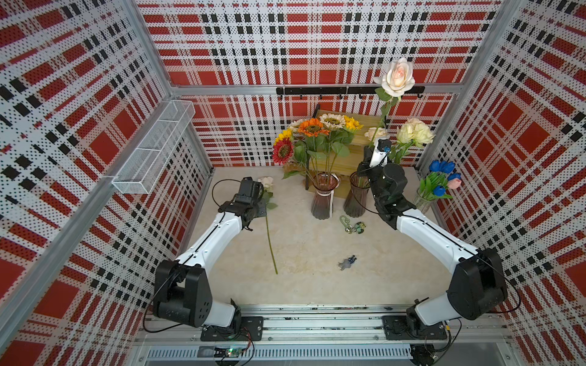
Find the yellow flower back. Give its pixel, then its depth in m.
(287, 132), 0.754 m
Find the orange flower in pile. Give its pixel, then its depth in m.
(312, 128), 0.752 m
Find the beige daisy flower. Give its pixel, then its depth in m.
(335, 123), 0.750 m
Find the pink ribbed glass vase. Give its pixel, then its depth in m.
(325, 184), 0.942 m
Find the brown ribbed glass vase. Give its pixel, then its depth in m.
(354, 206), 0.985 m
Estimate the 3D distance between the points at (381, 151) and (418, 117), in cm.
56.3
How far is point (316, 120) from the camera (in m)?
0.775
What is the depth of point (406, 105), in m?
1.000
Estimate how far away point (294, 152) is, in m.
0.716
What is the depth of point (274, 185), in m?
1.152
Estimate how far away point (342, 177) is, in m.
1.081
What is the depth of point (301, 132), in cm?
74.6
